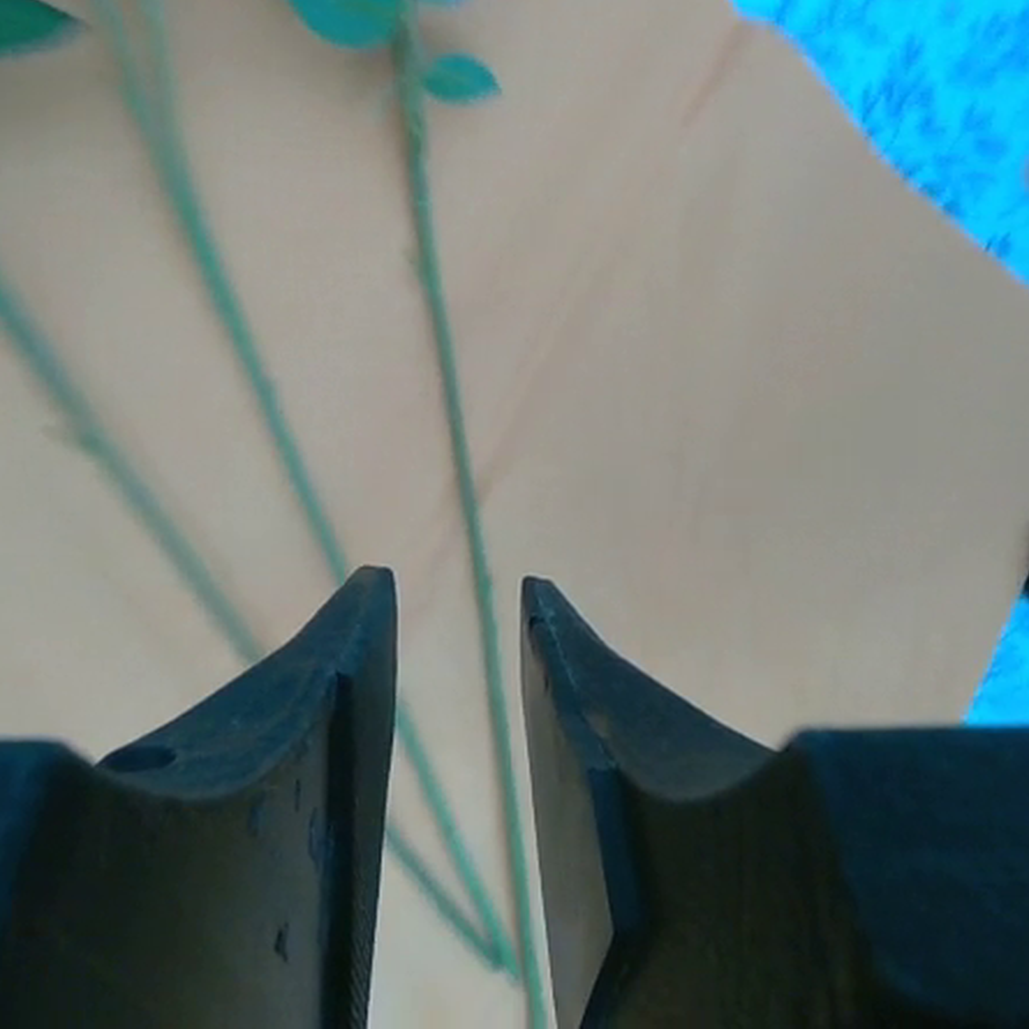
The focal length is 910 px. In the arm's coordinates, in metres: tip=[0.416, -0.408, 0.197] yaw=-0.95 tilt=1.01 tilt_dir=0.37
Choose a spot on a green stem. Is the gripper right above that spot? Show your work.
Green stem: at (405, 52)
Going straight down, the gripper lands at: (268, 572)
Error right in the image ≈ 0.045 m
Error up in the image ≈ 0.197 m
Image right, in the arm's axes = (cos(yaw), sin(yaw)) = (cos(-0.95), sin(-0.95)) = (0.582, -0.813)
Image up, in the arm's axes = (-sin(yaw), cos(yaw)) = (0.813, 0.582)
Move = error right × image right + error up × image up = 0.045 × (0.582, -0.813) + 0.197 × (0.813, 0.582) = (0.186, 0.078) m
Target = tip + move = (0.416, -0.408) + (0.186, 0.078) = (0.602, -0.330) m
Distance to move = √(0.186² + 0.078²) = 0.202 m
Lined up (within 0.02 m)? 0.202 ≥ 0.02, so no
